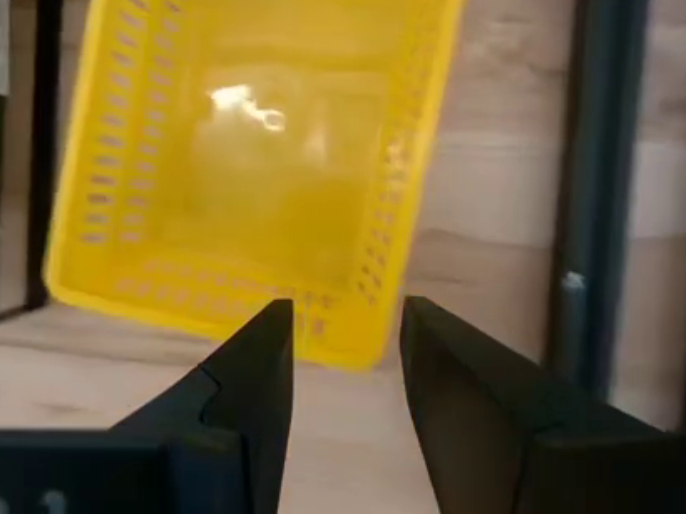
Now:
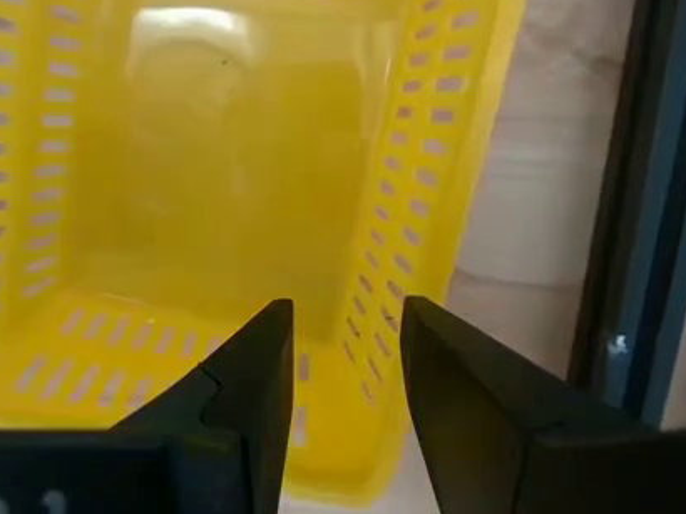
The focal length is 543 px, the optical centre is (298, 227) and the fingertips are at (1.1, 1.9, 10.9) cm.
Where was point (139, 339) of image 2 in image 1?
[201, 279]
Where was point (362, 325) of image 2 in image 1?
[368, 279]
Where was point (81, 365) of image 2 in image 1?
[162, 285]
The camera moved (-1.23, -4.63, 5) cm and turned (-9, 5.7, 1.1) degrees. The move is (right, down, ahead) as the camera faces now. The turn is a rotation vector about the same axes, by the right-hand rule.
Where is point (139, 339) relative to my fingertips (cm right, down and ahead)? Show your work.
In image 1: (201, 279)
Lens distortion: small
Without the rotation = (201, 279) rotated by (9, -5.7, -1.1) degrees = (145, 196)
Parallax in y = 196 - 339 = -143 px
Pixels from centre = 196 - 227 = -31 px
Depth = (focal length × move down - pixels from centre × move ahead) / parallax = (543 × (-4.63) - (-31) × 5) / (-143) = (-2514.09 - (-155)) / (-143) = -2359.09 / (-143) = 16.5 cm
Right of the camera = (x - centre x) × depth / focal length = (139 - 298) × 16.5 / 543 = -4.8 cm
Down from the camera = (y - centre y) × depth / focal length = (339 - 227) × 16.5 / 543 = 3.4 cm
From the fingertips = (right, down, depth) - fingertips = (-4.8, 3.4, 16.5) - (1.1, 1.9, 10.9) = (-5.9, 1.5, 5.6) cm
Would closing now pinch that exact spot? no
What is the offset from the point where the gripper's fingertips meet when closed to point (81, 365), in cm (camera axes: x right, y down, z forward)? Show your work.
In image 1: (162, 285)
Lens distortion: small
Without the rotation = (162, 285) rotated by (9, -5.7, -1.1) degrees = (104, 203)
Parallax in y = 203 - 365 = -162 px
Pixels from centre = 203 - 227 = -24 px
Depth = (focal length × move down - pixels from centre × move ahead) / parallax = (543 × (-4.63) - (-24) × 5) / (-162) = (-2514.09 - (-120)) / (-162) = -2394.09 / (-162) = 14.8 cm
Right of the camera = (x - centre x) × depth / focal length = (81 - 298) × 14.8 / 543 = -5.9 cm
Down from the camera = (y - centre y) × depth / focal length = (365 - 227) × 14.8 / 543 = 3.8 cm
From the fingertips = (right, down, depth) - fingertips = (-5.9, 3.8, 14.8) - (1.1, 1.9, 10.9) = (-7.0, 1.9, 3.9) cm
Would closing now pinch that exact spot? no
